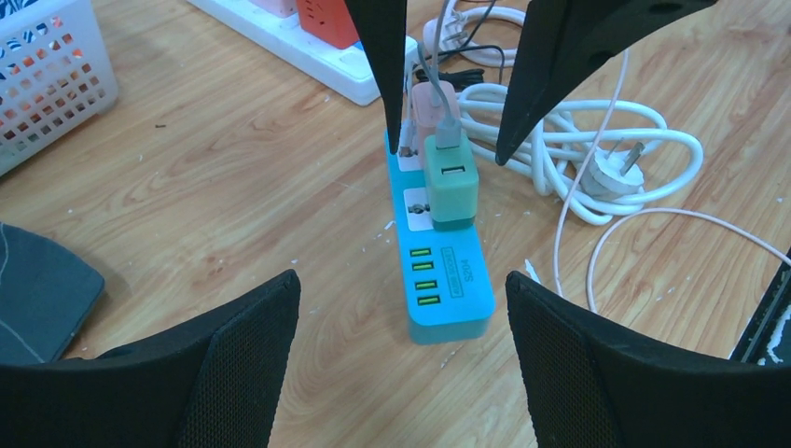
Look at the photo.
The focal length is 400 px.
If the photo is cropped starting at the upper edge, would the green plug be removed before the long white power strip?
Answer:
no
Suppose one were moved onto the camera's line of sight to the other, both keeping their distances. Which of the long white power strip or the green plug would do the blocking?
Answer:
the green plug
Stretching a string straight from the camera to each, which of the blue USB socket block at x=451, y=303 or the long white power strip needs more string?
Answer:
the long white power strip
